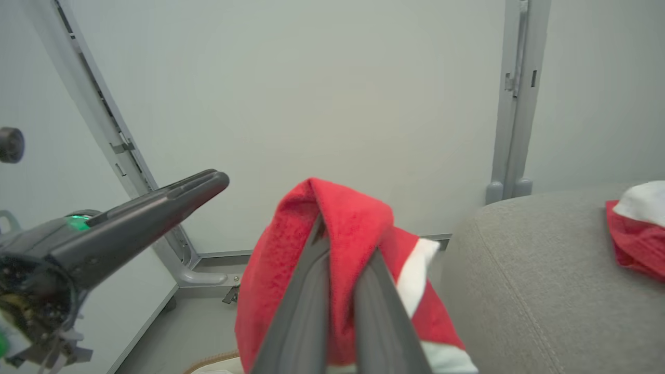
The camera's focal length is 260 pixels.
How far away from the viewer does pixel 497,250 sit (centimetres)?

around 32.9 centimetres

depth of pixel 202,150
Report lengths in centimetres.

around 68.9 centimetres

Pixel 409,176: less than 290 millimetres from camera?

nope

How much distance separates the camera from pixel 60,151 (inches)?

around 19.5 inches

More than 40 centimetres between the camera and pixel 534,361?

nope

